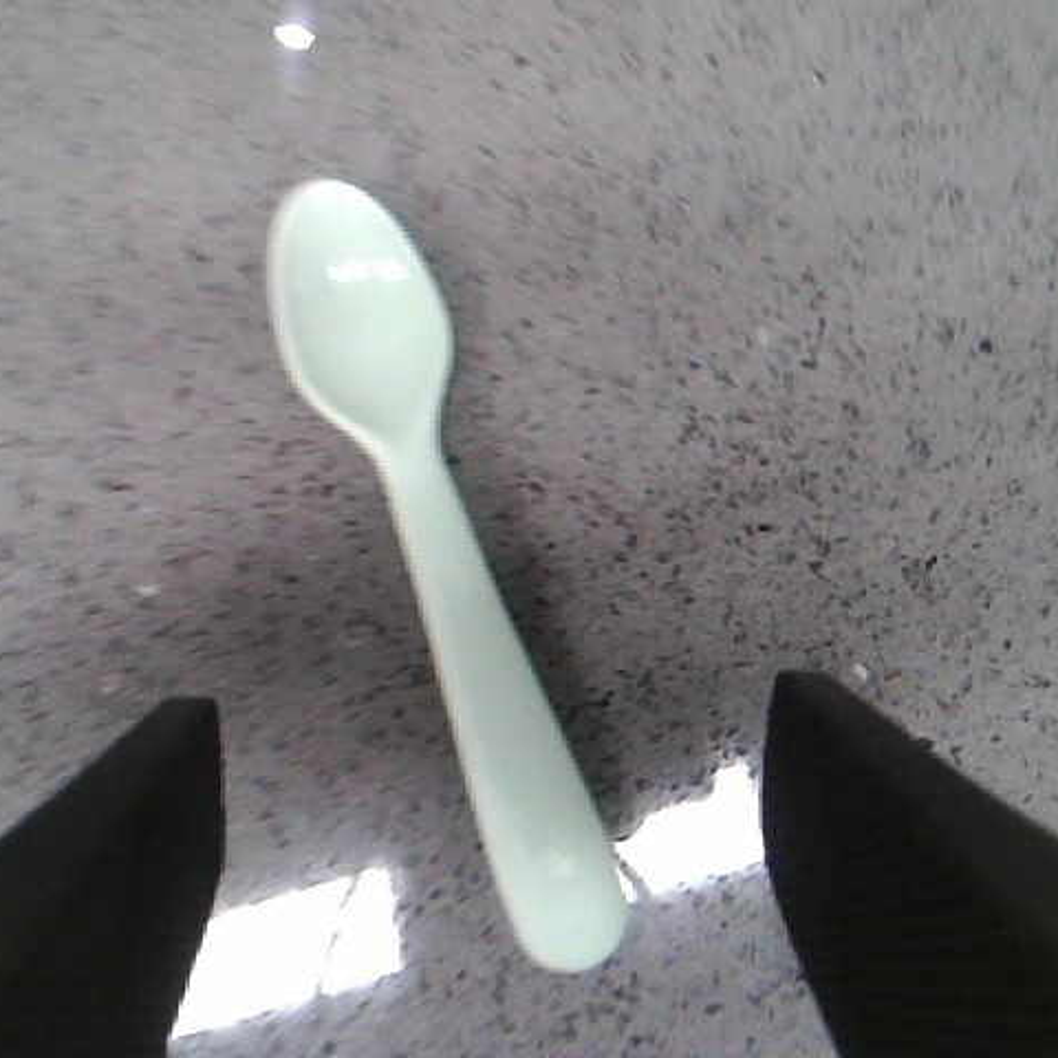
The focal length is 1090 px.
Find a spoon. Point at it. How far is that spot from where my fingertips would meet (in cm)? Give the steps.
Where the fingertips would meet: pixel (489, 755), depth ≈ 12.0 cm
Spoon: pixel (437, 565), depth ≈ 21.6 cm
Forward = object depth - fingertip depth = 21.6 - 12.0 = 9.6 cm
Right of the fingertips ≈ -1.0 cm
Down from the fingertips ≈ -1.4 cm
Distance = √(forward² + right² + down²) = √(9.6² + (-1.0)² + (-1.4)²) = 9.8 cm
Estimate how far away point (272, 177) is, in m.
0.238
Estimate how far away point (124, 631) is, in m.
0.223
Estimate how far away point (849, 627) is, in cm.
22.6
